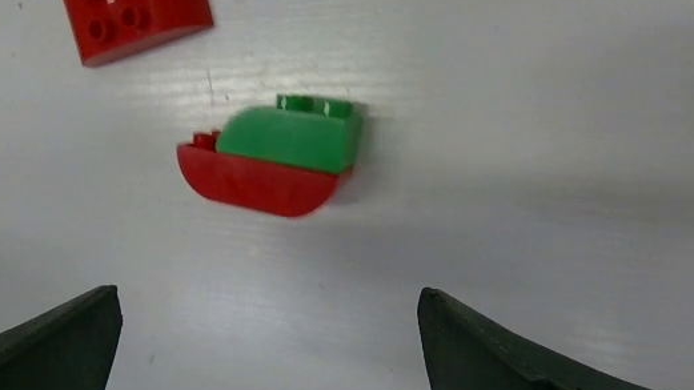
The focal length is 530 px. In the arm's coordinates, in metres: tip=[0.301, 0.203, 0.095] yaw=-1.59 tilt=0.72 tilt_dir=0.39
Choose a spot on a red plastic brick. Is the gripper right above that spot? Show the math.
Red plastic brick: at (137, 1)
Going straight down, the gripper lands at: (335, 241)
Gap right in the image ≈ -0.075 m
Gap up in the image ≈ 0.096 m
Image right, in the arm's axes = (cos(yaw), sin(yaw)) = (cos(-1.59), sin(-1.59)) = (-0.019, -1.000)
Image up, in the arm's axes = (-sin(yaw), cos(yaw)) = (1.000, -0.019)
Move = gap right × image right + gap up × image up = -0.075 × (-0.019, -1.000) + 0.096 × (1.000, -0.019) = (0.097, 0.073) m
Goal = tip + move = (0.301, 0.203) + (0.097, 0.073) = (0.398, 0.276) m
Distance to move = √(0.097² + 0.073²) = 0.121 m
Lined up (within 0.02 m)? 0.121 ≥ 0.02, so no
